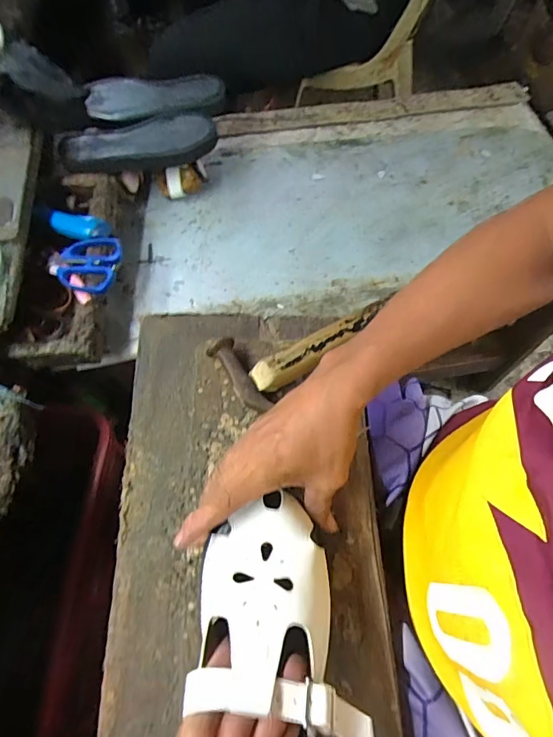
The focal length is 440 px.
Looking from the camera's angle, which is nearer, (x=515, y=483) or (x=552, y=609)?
(x=552, y=609)

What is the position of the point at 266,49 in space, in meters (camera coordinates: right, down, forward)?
(-0.022, -0.713, 0.985)

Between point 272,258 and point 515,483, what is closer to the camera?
point 515,483

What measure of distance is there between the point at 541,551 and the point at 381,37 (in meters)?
1.232

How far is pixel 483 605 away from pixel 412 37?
122.6 centimetres

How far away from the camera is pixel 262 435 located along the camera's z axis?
0.369 metres

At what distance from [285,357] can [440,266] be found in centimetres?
17.4

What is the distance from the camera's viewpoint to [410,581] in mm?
385

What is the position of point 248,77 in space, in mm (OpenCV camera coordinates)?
(-72, -749, 1134)

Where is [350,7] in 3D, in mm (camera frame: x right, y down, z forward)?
(151, -736, 898)

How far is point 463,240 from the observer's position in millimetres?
389

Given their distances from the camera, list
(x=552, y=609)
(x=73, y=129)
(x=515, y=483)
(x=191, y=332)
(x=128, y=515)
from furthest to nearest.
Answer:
(x=73, y=129)
(x=191, y=332)
(x=128, y=515)
(x=515, y=483)
(x=552, y=609)

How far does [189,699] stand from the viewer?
0.907 feet

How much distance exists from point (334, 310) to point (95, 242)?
35.0cm

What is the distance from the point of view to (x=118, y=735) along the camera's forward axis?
1.131ft

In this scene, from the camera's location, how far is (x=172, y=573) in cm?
39.6

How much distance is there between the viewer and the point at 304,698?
287 millimetres

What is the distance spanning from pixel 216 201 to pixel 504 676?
724 millimetres

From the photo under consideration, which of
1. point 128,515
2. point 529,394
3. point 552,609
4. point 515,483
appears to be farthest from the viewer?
point 128,515

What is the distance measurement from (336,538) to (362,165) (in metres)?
0.670

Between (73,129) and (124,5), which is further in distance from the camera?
(124,5)

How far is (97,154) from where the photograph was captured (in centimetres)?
67.5

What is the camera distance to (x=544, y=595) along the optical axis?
261 mm
